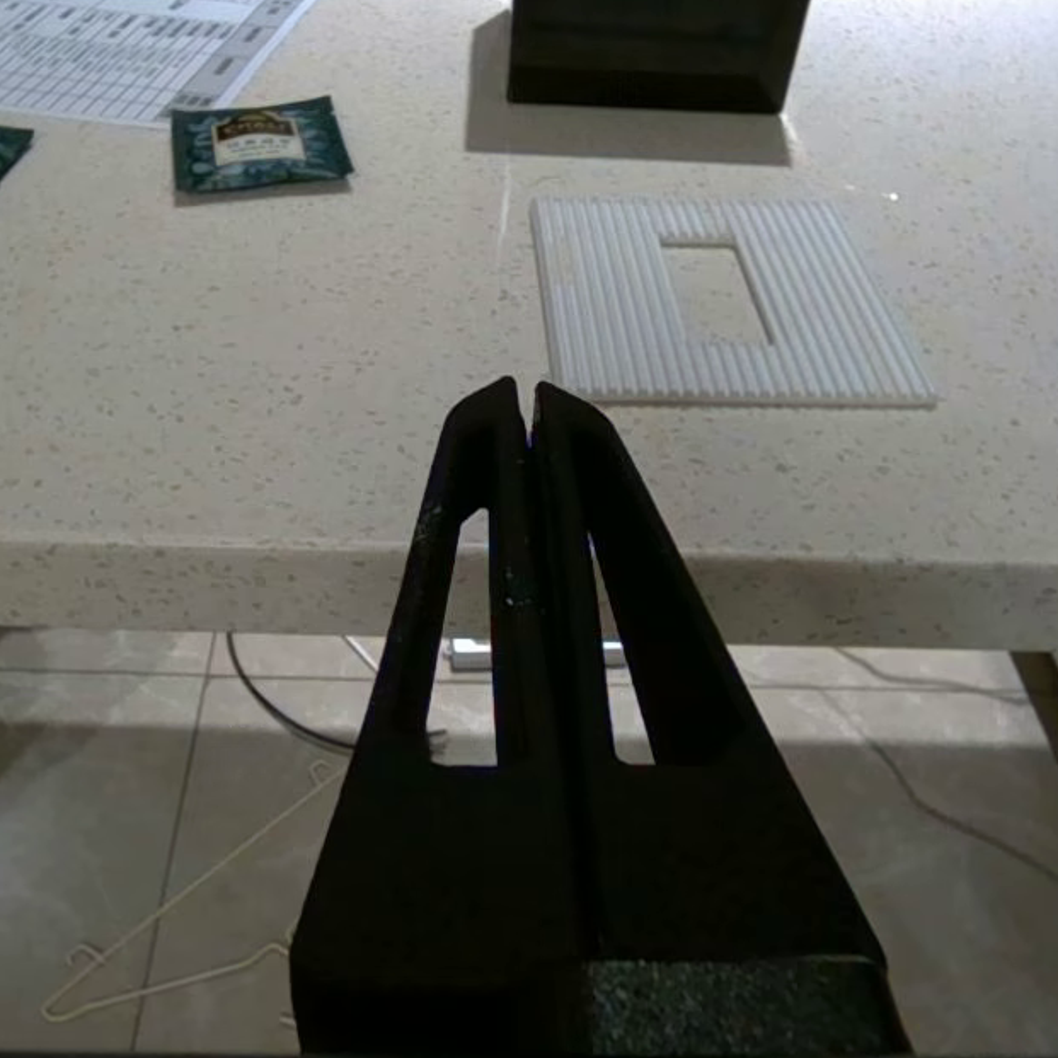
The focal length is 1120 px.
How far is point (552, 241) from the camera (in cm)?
44.1
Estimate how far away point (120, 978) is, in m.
1.084
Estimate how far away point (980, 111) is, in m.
0.543
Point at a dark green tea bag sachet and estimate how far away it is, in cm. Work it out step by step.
Pixel: (244, 147)
Edge pixels: (174, 154), (341, 138)
Span in pixels = √((341 − 174)² + (154 − 138)²) = 168 px
Actual span ≈ 7.3 cm
Depth = focal length × actual span ÷ span in pixels = 1120 × 7.3 ÷ 168 = 48.7 cm
